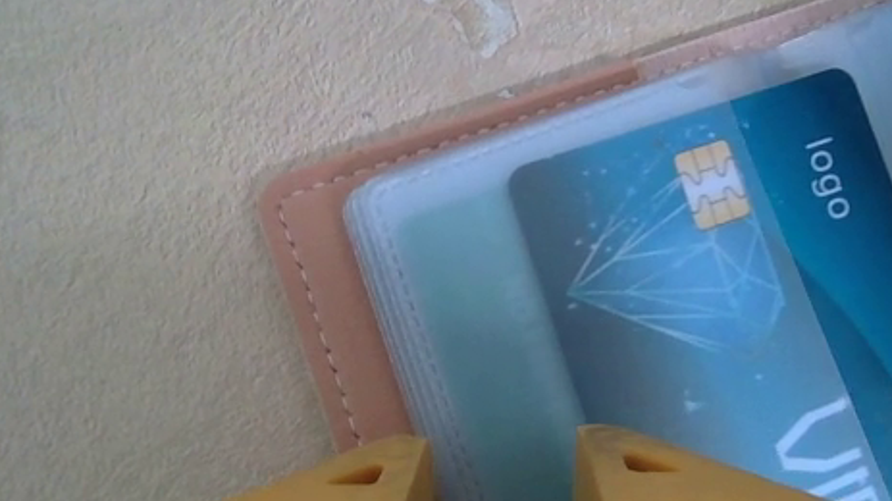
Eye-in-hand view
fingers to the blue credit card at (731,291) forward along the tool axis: 17 mm
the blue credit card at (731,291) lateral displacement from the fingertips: right: 32 mm
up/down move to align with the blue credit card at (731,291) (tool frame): up: 14 mm
